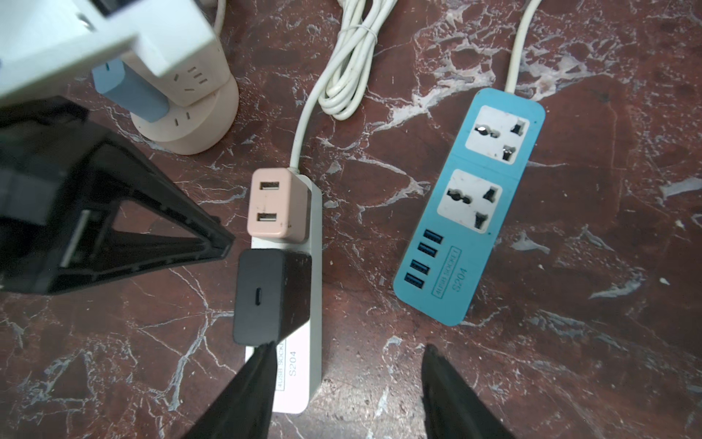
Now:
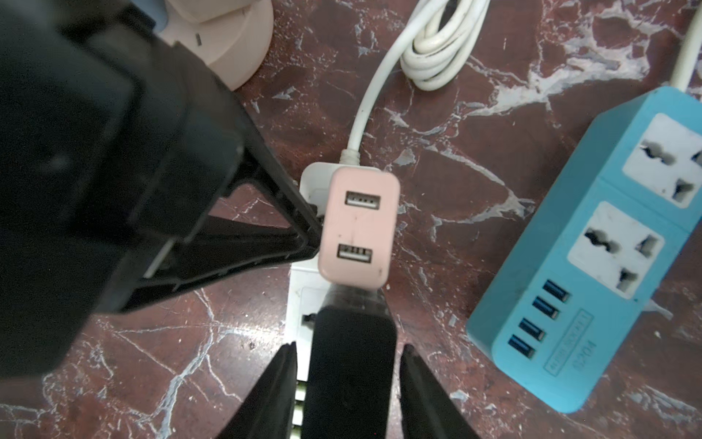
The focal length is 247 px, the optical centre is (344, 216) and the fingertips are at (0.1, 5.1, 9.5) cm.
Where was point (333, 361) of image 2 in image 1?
[244, 280]
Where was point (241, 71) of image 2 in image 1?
[217, 130]
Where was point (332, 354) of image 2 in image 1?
[243, 276]
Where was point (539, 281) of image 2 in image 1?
[420, 231]
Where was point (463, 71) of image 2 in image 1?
[365, 103]
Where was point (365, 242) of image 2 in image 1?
[272, 210]
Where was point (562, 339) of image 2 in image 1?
[441, 270]
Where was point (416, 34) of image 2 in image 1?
[325, 86]
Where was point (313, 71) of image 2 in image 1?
[267, 122]
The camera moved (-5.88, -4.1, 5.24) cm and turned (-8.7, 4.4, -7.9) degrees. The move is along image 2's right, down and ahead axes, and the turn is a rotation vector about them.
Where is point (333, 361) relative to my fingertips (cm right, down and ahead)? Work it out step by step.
Match in image 1: (244, 280)
Lens distortion: small
Without the rotation = (244, 280) rotated by (8.7, -4.4, 7.9) degrees = (218, 227)
Disparity in y = 227 - 361 = -134 px
Pixels from centre = 227 - 216 = 11 px
Depth = (focal length × move down - pixels from centre × move ahead) / disparity = (247 × (-4.1) - 11 × 5.24) / (-134) = (-1012.7 - 57.64) / (-134) = -1070.34 / (-134) = 8.0 cm
Right of the camera ≈ -0.4 cm
Down from the camera ≈ 4.4 cm
From the fingertips = (right, down, depth) - fingertips = (-0.4, 4.4, 8.0) - (0.1, 5.1, 9.5) = (-0.5, -0.7, -1.5) cm
Would closing now pinch that exact spot? maybe
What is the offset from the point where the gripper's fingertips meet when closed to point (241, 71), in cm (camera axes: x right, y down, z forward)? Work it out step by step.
Match in image 1: (217, 130)
Lens distortion: small
Without the rotation = (217, 130) rotated by (8.7, -4.4, 7.9) degrees = (199, 60)
Disparity in x = 199 - 241 = -42 px
Pixels from centre = 199 - 344 = -145 px
Depth = (focal length × move right - pixels from centre × move ahead) / disparity = (247 × (-5.88) - (-145) × 5.24) / (-42) = (-1452.36 - (-759.8)) / (-42) = -692.56 / (-42) = 16.5 cm
Right of the camera ≈ -6.8 cm
Down from the camera ≈ -9.0 cm
From the fingertips = (right, down, depth) - fingertips = (-6.8, -9.0, 16.5) - (0.1, 5.1, 9.5) = (-6.9, -14.1, 7.0) cm
Would closing now pinch that exact spot? no
